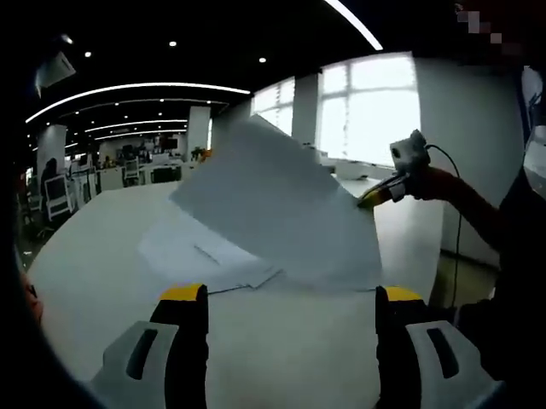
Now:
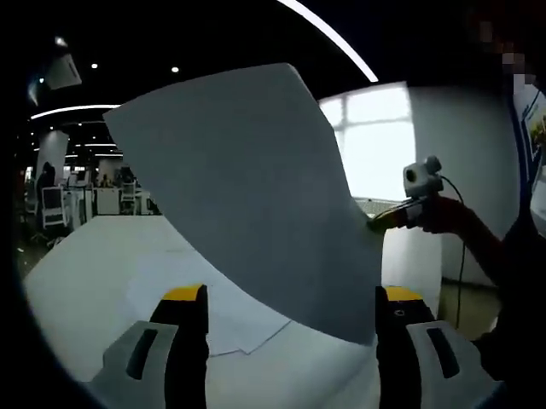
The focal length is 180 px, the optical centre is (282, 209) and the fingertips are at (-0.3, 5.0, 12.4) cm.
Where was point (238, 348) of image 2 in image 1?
[242, 285]
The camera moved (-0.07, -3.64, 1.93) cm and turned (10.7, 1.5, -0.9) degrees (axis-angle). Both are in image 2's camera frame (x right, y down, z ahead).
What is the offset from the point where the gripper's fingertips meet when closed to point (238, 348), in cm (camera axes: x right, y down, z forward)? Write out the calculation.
Match in image 1: (242, 285)
Lens distortion: too large to triangulate
Depth by eye ≈ 15.3 cm
Right of the camera ≈ -4.9 cm
Down from the camera ≈ 15.5 cm
From the fingertips = (right, down, depth) − fingertips = (-4.9, 15.5, 15.3) − (-0.3, 5.0, 12.4) = (-4.6, 10.5, 2.9) cm
Would the fingertips close on that exact spot? no
